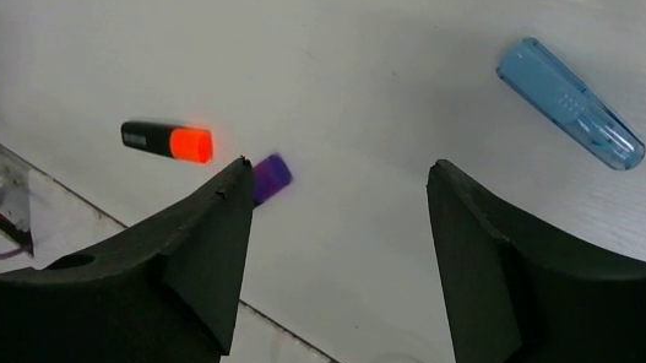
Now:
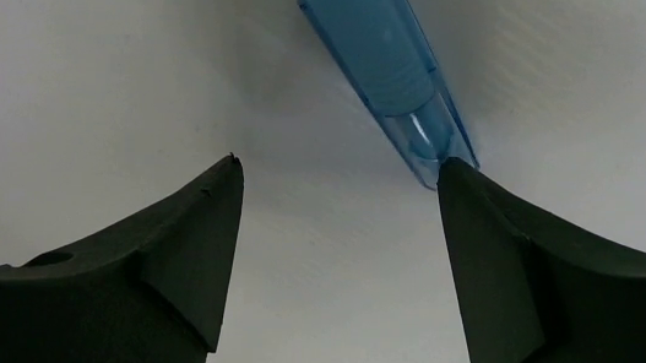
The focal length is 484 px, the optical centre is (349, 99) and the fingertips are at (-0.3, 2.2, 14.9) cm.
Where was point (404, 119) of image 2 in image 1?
[576, 123]
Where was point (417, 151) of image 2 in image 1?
[595, 142]
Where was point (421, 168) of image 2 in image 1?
[600, 154]
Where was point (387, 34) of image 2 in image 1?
[549, 78]
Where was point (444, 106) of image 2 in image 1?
[600, 110]
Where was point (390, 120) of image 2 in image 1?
[569, 126]
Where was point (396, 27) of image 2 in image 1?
[552, 73]
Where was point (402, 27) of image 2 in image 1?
[557, 73]
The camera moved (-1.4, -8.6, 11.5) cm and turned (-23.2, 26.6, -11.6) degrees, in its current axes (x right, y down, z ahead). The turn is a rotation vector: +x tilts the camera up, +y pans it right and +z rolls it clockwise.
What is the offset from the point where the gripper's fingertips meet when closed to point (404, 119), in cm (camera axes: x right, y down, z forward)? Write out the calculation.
Same point in image 1: (576, 123)
Lens distortion: small
Without the rotation = (576, 123) rotated by (23.2, -26.6, 11.6) degrees = (351, -53)
Shift in y = -53 − 119 = -172 px
Pixels from centre = -53 − 99 = -152 px
Depth = (focal length × move down − pixels from centre × move ahead) ÷ shift = (484 × (-8.6) − (-152) × 11.5) ÷ (-172) = (-4162.4 − (-1748)) ÷ (-172) = -2414.4 ÷ (-172) = 14.0 cm
Right of the camera = (x − centre x) × depth ÷ focal length = (404 − 349) × 14.0 ÷ 484 = 1.6 cm
Down from the camera = (y − centre y) × depth ÷ focal length = (119 − 99) × 14.0 ÷ 484 = 0.6 cm
From the fingertips = (right, down, depth) − fingertips = (1.6, 0.6, 14.0) − (-0.3, 2.2, 14.9) = (1.9, -1.6, -0.9) cm
Is that point where the fingertips would close? maybe
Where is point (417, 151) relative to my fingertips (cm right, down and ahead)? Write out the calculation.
Same point in image 1: (595, 142)
Lens distortion: small
Without the rotation = (595, 142) rotated by (23.2, -26.6, 11.6) degrees = (361, -31)
Shift in y = -31 − 151 = -182 px
Pixels from centre = -31 − 99 = -130 px
Depth = (focal length × move down − pixels from centre × move ahead) ÷ shift = (484 × (-8.6) − (-130) × 11.5) ÷ (-182) = (-4162.4 − (-1495)) ÷ (-182) = -2667.4 ÷ (-182) = 14.7 cm
Right of the camera = (x − centre x) × depth ÷ focal length = (417 − 349) × 14.7 ÷ 484 = 2.1 cm
Down from the camera = (y − centre y) × depth ÷ focal length = (151 − 99) × 14.7 ÷ 484 = 1.6 cm
From the fingertips = (right, down, depth) − fingertips = (2.1, 1.6, 14.7) − (-0.3, 2.2, 14.9) = (2.4, -0.6, -0.2) cm
Is that point where the fingertips would close? maybe
